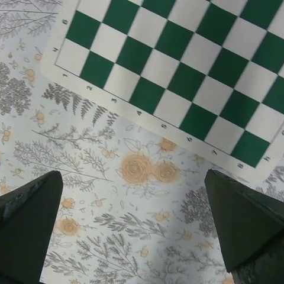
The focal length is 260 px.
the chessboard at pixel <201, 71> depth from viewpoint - 12.5 inches
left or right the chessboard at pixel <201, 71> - right
